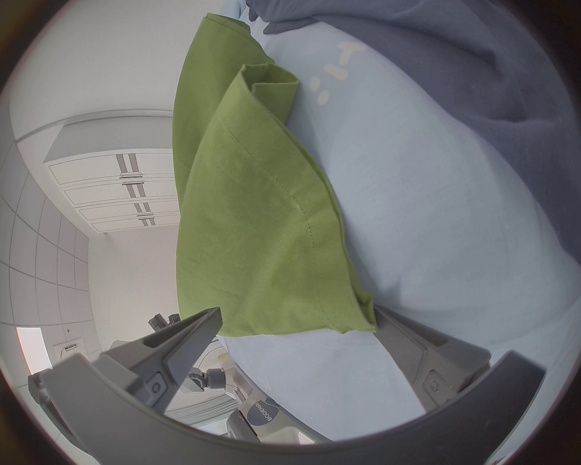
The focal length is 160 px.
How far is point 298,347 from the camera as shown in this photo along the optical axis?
5.23 inches

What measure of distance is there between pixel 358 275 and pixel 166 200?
2.227 metres

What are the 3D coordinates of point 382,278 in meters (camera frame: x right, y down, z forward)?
(0.048, 0.023, 0.070)

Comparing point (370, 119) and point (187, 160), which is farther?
point (187, 160)

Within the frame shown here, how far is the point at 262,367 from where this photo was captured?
23.0 cm

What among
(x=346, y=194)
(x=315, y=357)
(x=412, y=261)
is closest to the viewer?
(x=412, y=261)

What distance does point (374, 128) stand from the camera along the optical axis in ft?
0.209

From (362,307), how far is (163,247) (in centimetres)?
293.9

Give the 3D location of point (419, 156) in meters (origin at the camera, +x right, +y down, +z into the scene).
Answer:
(0.057, -0.032, 0.050)

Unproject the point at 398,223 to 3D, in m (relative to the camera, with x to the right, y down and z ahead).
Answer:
(0.051, -0.004, 0.063)

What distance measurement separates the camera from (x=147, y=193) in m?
1.366

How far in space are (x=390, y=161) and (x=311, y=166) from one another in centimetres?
4.8

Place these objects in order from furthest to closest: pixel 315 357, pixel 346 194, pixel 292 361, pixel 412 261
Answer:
pixel 292 361 > pixel 315 357 > pixel 346 194 > pixel 412 261

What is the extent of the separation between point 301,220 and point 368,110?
0.249 feet

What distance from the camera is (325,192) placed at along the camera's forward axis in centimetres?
9.2

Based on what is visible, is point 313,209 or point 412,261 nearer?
point 412,261

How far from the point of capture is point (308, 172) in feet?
0.313

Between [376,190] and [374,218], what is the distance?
1.4 centimetres

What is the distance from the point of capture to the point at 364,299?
0.079 metres

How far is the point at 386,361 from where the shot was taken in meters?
0.066

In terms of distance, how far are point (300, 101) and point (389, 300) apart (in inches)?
5.77

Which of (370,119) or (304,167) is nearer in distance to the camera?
(370,119)

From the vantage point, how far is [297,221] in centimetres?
10.4
